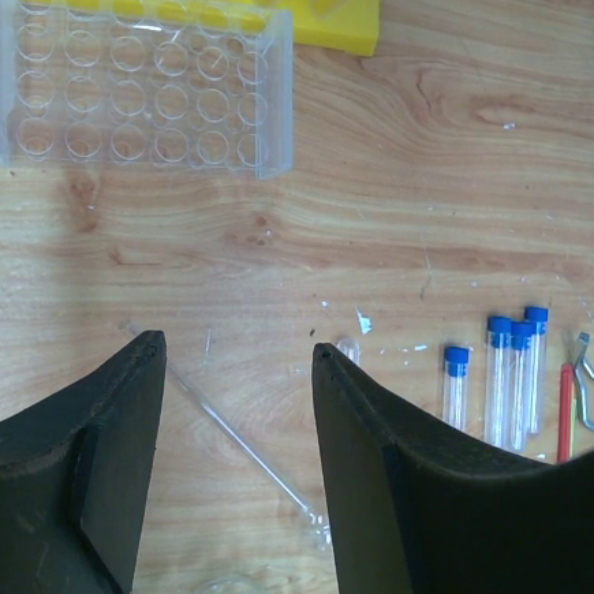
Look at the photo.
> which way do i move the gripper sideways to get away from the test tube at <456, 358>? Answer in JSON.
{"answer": "left"}
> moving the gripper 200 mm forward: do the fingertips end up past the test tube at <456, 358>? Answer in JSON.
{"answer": true}
